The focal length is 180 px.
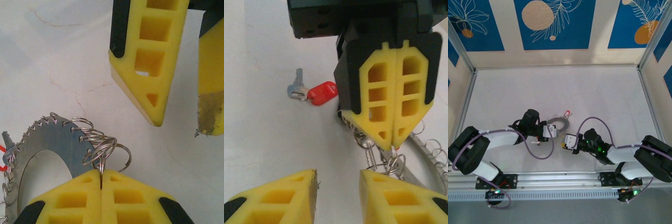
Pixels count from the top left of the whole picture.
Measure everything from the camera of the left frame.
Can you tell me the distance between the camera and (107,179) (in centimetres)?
8.0

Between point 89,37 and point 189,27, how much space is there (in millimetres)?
125

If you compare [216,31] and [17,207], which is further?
[17,207]

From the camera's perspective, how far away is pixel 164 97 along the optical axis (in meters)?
0.078

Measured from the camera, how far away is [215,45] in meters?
0.094

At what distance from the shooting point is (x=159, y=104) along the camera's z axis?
7.9 centimetres

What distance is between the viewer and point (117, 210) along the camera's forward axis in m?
0.059

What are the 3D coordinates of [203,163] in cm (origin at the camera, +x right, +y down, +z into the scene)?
(6.8, 3.9, 14.2)

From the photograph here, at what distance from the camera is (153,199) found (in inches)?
2.55

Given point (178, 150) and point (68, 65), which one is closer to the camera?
point (178, 150)

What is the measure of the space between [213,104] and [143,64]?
3.7 cm

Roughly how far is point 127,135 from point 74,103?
0.244ft

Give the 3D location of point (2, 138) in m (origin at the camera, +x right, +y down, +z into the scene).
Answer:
(-0.138, 0.034, 0.221)

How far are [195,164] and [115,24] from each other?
0.120 meters

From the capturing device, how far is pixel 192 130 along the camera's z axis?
0.155 m

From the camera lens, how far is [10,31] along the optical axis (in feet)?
1.118

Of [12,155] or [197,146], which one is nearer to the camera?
[197,146]

